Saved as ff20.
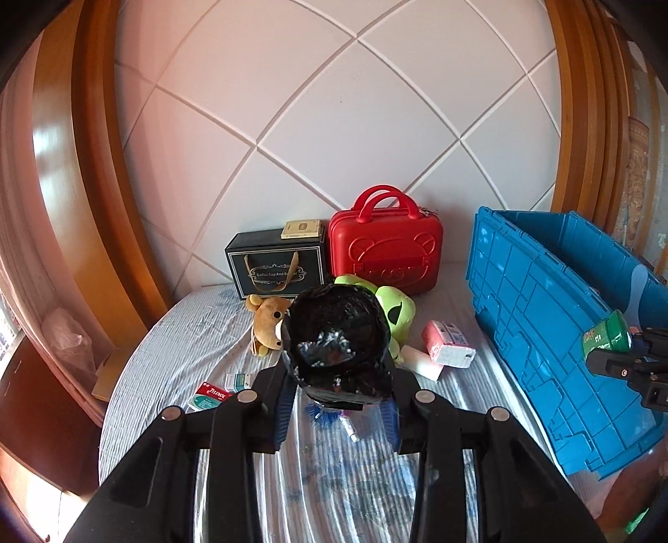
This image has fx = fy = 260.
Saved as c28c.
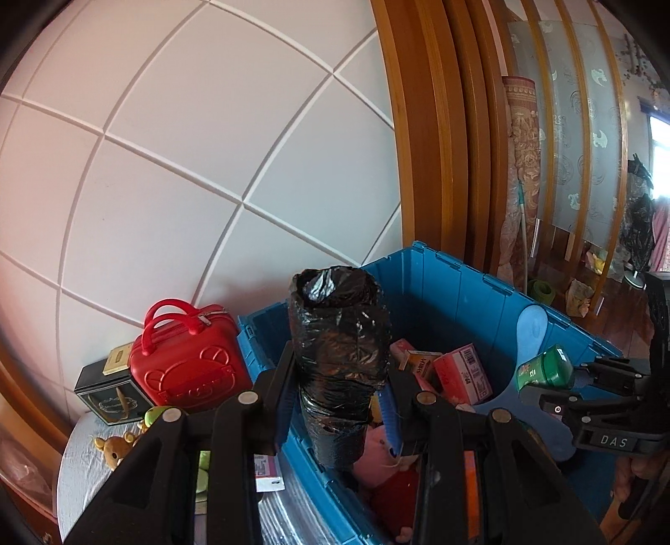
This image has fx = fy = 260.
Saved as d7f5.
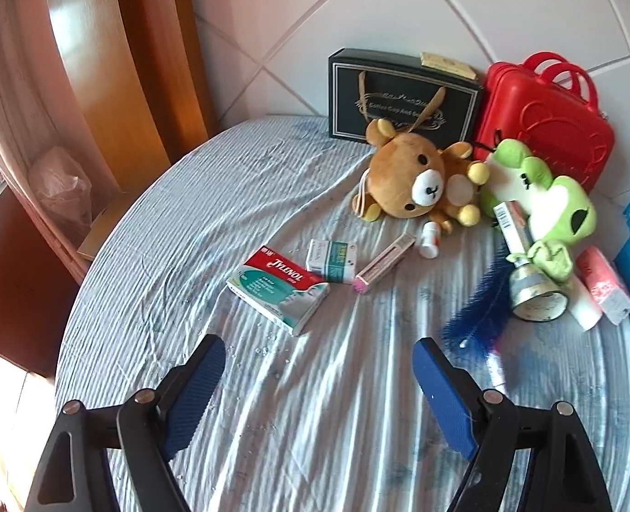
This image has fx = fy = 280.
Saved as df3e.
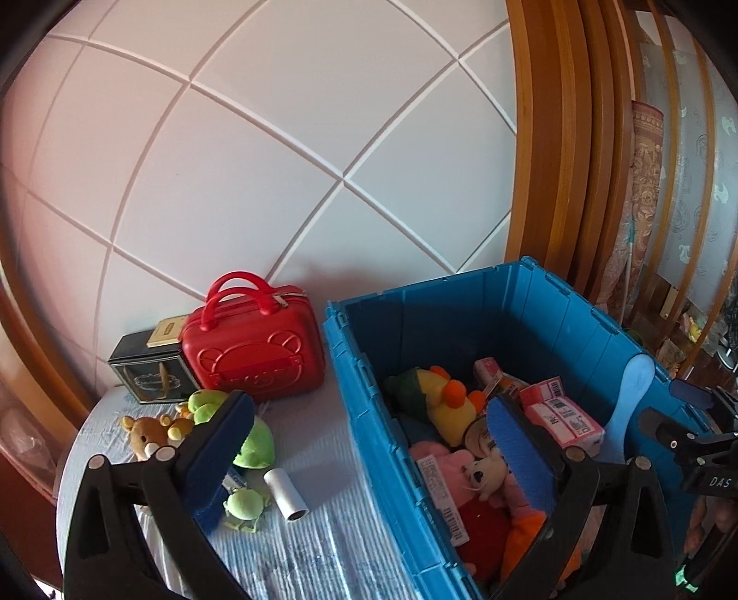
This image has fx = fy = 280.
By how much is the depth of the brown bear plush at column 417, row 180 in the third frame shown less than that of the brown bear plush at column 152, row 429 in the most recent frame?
111 millimeters.

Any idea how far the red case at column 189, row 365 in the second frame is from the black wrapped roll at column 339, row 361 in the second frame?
531 millimeters.

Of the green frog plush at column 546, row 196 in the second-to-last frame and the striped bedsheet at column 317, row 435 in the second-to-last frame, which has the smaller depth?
The striped bedsheet.

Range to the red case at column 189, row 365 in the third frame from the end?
487 millimeters.

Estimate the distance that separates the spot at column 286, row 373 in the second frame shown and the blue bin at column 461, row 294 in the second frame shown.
452 millimeters.

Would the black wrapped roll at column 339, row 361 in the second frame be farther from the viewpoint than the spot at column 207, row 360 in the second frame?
No.

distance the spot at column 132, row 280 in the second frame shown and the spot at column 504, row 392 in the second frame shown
834 millimeters.

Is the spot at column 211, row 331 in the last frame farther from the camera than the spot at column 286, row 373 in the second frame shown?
Yes.

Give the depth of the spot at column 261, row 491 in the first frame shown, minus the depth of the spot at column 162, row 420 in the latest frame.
-123 millimeters.

